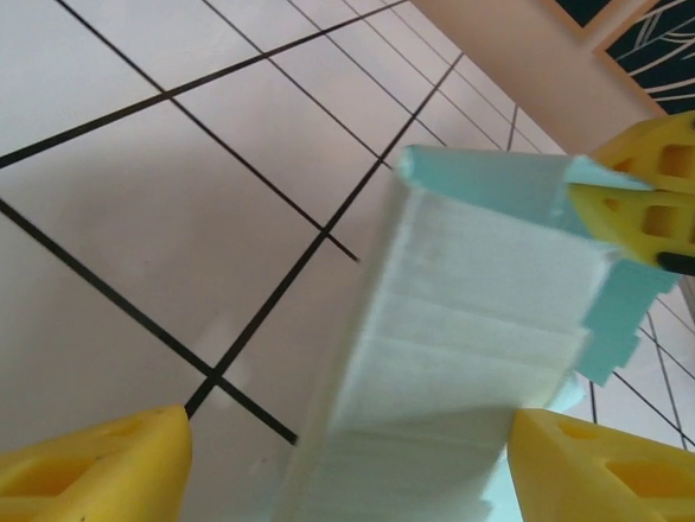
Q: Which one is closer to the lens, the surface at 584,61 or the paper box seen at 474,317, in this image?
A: The paper box seen at 474,317 is closer.
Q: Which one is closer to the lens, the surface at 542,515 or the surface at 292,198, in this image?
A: The surface at 542,515 is closer.
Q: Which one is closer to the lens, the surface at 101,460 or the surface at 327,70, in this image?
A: The surface at 101,460 is closer.
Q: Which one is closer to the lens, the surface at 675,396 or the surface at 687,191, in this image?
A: The surface at 687,191 is closer.
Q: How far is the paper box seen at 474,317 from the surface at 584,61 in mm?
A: Best guess: 685 mm.
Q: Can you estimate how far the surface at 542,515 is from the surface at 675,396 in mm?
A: Approximately 385 mm.
